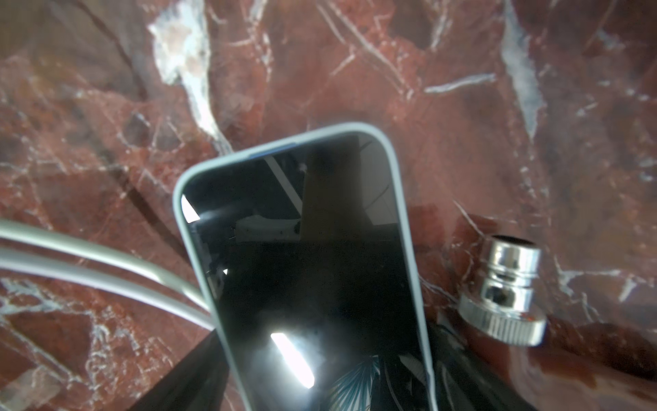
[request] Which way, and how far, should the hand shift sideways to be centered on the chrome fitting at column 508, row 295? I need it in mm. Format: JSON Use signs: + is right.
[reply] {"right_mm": 57}
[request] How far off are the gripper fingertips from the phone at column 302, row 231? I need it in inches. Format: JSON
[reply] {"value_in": 1.8}
